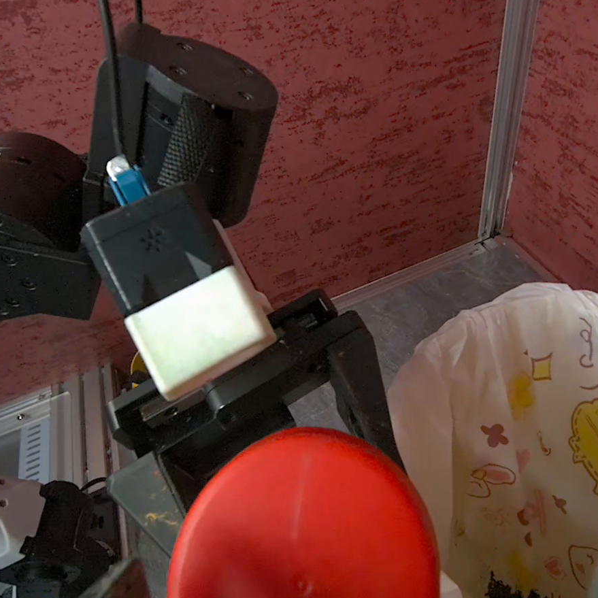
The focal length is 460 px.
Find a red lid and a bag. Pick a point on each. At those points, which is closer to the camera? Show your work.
Red lid: pixel (303, 567), depth ≈ 10.6 cm
Bag: pixel (571, 453), depth ≈ 38.0 cm
Comparison: 10.6 < 38.0
Closer to the camera: red lid
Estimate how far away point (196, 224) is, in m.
0.118
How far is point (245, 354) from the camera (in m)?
0.118
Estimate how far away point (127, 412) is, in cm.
18.0
